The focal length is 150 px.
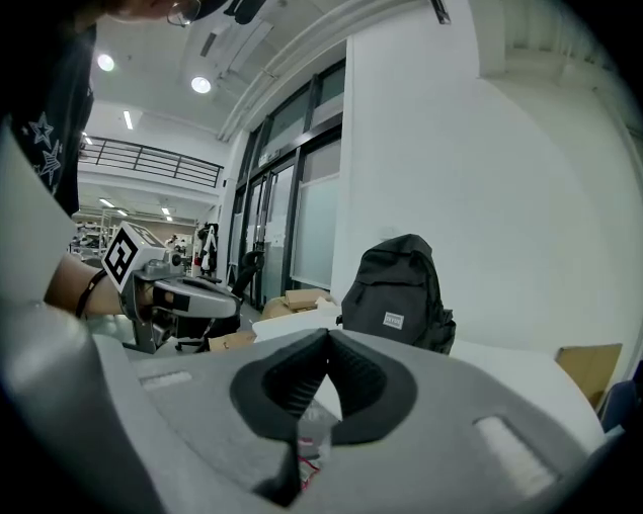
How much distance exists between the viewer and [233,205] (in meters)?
3.35

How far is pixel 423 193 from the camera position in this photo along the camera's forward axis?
27.45 inches

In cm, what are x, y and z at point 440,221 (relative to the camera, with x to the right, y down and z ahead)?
(59.9, -18.0, 64.2)

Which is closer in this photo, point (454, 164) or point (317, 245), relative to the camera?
point (454, 164)

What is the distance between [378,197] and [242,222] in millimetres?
2669

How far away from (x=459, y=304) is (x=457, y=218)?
415 mm

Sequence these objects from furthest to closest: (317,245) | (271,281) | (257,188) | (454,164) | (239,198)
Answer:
(239,198) > (257,188) > (271,281) > (317,245) > (454,164)

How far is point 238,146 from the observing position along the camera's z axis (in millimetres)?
3207

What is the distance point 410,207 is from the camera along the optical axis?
74.6cm

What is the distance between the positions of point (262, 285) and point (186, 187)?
372.5cm

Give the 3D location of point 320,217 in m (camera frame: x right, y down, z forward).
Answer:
(-0.011, -0.427, 1.602)

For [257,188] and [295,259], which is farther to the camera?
[257,188]

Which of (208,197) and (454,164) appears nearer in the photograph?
(454,164)

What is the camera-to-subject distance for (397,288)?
1.125 feet

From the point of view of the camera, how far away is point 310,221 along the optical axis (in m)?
1.70

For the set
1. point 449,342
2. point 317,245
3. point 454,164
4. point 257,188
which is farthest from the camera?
point 257,188

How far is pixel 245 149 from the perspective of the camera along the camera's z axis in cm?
333.9

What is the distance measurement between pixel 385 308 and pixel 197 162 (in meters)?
5.54

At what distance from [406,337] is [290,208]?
5.923 ft

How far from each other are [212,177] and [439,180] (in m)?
5.27

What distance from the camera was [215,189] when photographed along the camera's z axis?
371.0 centimetres

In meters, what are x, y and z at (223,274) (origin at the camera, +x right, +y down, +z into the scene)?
(-2.321, 0.422, 3.262)

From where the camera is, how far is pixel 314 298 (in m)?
0.94
